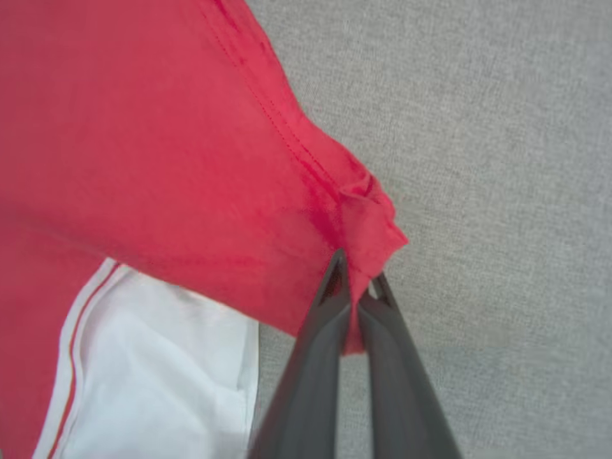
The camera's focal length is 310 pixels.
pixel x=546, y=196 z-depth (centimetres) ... 14.5
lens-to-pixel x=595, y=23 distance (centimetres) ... 14.1
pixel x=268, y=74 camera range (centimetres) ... 14.9
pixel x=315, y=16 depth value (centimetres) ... 15.2
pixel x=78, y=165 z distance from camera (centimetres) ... 15.3
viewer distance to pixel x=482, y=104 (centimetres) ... 14.6
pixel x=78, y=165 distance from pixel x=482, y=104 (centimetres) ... 19.4
